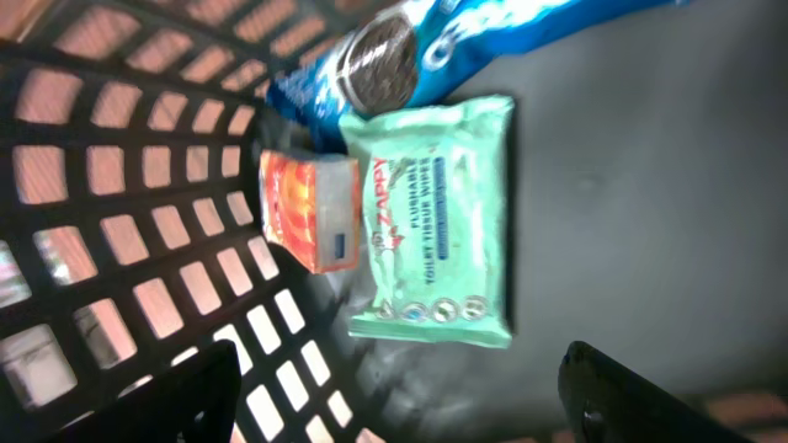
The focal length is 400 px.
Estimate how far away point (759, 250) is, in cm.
18.0
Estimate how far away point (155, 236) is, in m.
0.185
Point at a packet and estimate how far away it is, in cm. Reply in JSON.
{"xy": [434, 147], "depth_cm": 18.9}
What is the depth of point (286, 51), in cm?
18.5
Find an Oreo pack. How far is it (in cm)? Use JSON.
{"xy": [398, 65], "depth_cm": 18.2}
